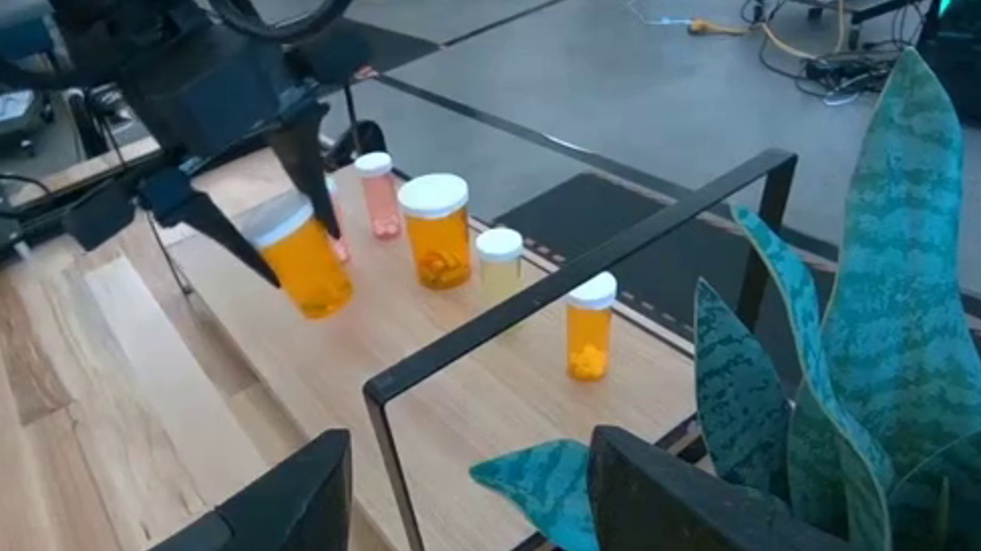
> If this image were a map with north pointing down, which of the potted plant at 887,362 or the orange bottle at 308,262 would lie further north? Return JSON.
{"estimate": "the potted plant"}
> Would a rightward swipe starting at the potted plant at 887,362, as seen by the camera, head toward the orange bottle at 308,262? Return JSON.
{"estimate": "no"}
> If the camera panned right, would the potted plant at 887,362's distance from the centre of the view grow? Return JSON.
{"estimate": "no"}
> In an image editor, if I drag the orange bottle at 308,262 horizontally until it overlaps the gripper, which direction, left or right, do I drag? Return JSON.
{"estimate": "right"}
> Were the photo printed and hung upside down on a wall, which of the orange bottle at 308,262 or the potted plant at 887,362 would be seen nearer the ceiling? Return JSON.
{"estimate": "the potted plant"}
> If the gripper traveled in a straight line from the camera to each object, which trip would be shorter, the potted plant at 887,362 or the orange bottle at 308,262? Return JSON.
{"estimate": "the potted plant"}
